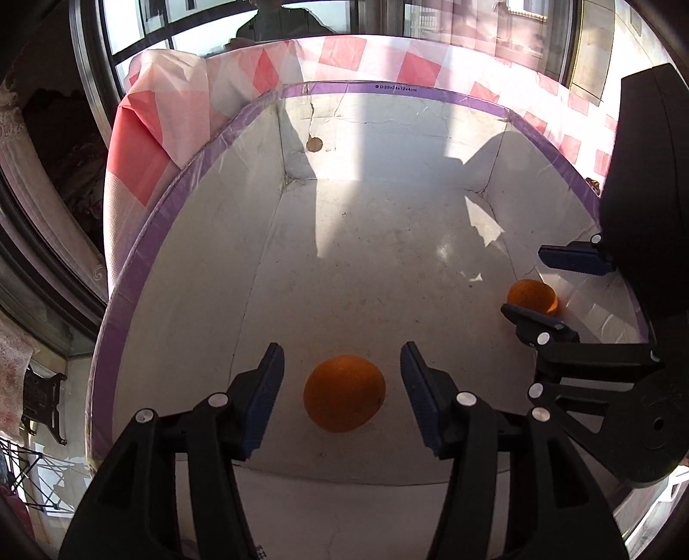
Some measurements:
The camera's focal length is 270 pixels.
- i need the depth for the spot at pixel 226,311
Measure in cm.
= 17.7
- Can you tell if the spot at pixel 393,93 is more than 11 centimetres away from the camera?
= Yes
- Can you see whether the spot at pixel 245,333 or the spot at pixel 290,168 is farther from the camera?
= spot at pixel 290,168
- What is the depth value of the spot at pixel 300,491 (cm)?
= 13.0
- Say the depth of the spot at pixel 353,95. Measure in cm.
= 21.4
